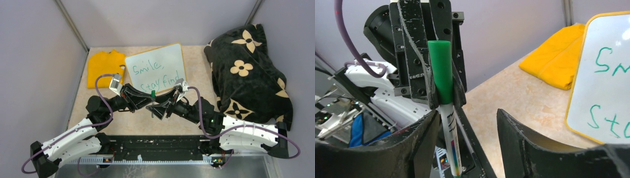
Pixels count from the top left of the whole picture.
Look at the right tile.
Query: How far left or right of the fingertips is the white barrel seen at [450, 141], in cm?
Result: left by 1.3cm
